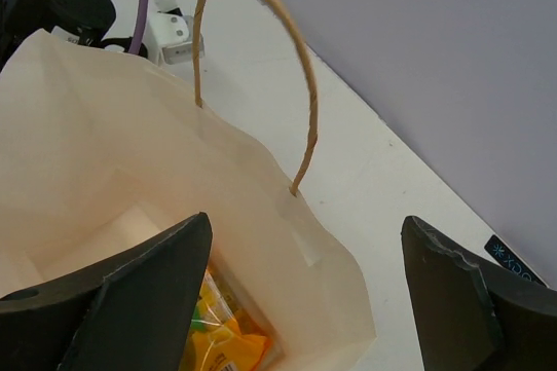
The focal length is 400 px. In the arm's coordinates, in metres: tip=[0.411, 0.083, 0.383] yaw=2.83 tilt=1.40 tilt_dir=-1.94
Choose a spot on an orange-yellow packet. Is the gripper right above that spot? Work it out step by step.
Orange-yellow packet: at (227, 346)
Spot straight below the gripper: (233, 334)
Error right in the image ≈ -0.004 m
Error up in the image ≈ -0.010 m
Image right, in the arm's axes = (cos(yaw), sin(yaw)) = (cos(2.83), sin(2.83)) = (-0.952, 0.307)
Image up, in the arm's axes = (-sin(yaw), cos(yaw)) = (-0.307, -0.952)
Move = error right * image right + error up * image up = -0.004 * (-0.952, 0.307) + (-0.010) * (-0.307, -0.952) = (0.007, 0.008) m
Target = tip + move = (0.411, 0.083) + (0.007, 0.008) = (0.418, 0.091) m
Distance to move = sqrt(0.007^2 + 0.008^2) = 0.011 m
Lined up (within 0.02 m)? 0.011 < 0.02, so yes
